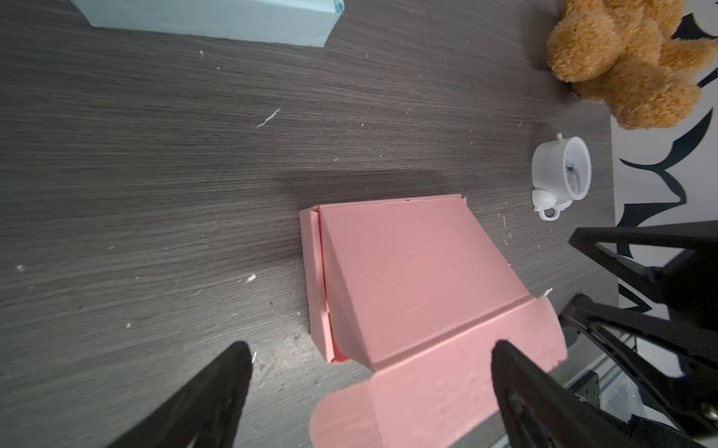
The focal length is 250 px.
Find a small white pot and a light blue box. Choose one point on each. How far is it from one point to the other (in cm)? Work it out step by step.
Small white pot: pixel (562, 159), depth ≈ 34.2 cm
Light blue box: pixel (297, 22), depth ≈ 18.3 cm
Offset across the image ≈ 32.1 cm
Depth offset = 34.2 - 18.3 = 15.9 cm
Distance = √(offset across the image² + depth offset²) = √(32.1² + 15.9²) = 35.8 cm
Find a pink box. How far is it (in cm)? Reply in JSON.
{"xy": [417, 294], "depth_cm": 15.9}
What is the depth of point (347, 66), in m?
0.230
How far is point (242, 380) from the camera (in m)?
0.091
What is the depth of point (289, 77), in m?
0.205
